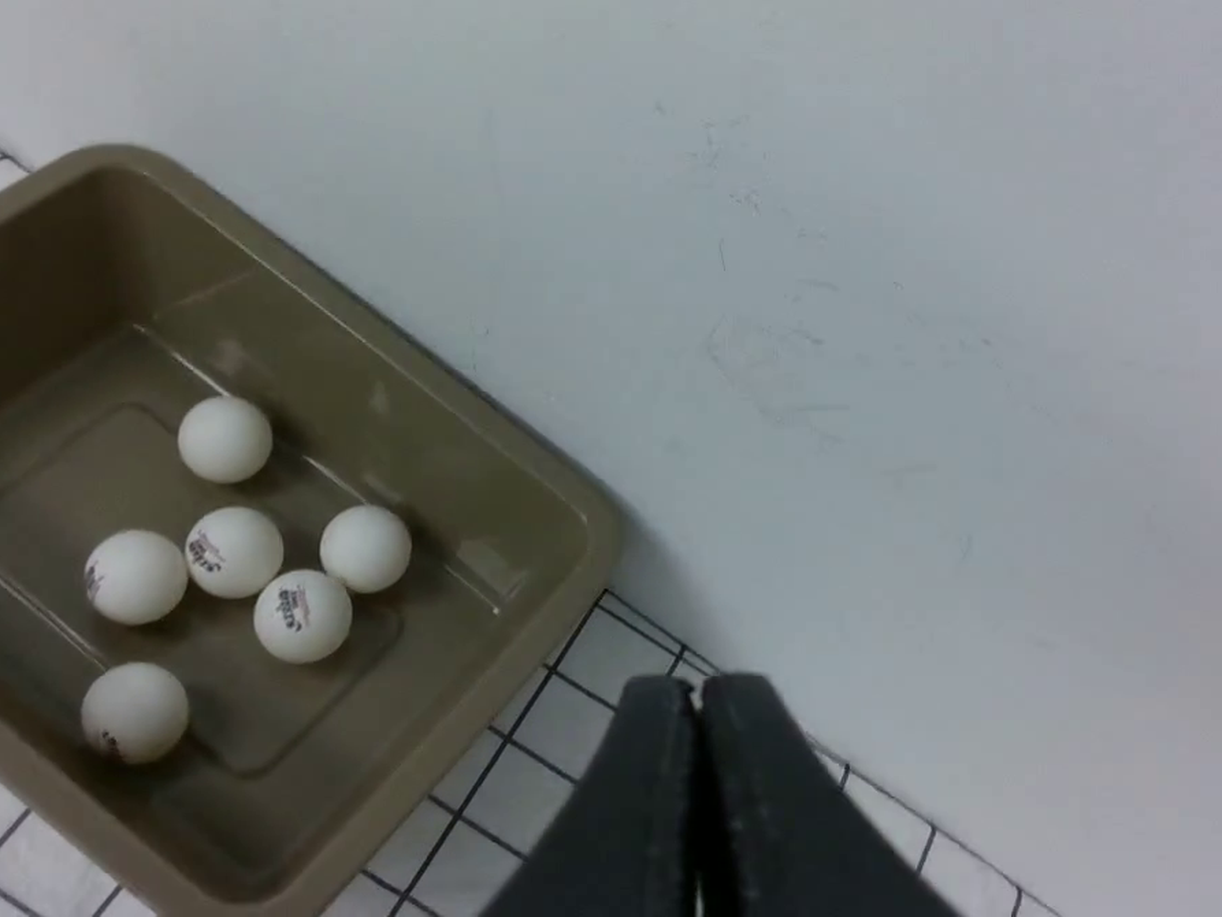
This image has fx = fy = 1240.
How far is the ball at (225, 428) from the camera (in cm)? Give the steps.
Real span ≈ 3.9 cm
Edges: (225, 396), (225, 482)
Span in the image = 482 - 396 = 86 px
Distance = focal length · real span / span in the image = 1240 · 3.9 / 86 = 56.2 cm
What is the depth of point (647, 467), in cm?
51.0
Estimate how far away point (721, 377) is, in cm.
44.1
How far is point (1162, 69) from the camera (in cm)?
27.1
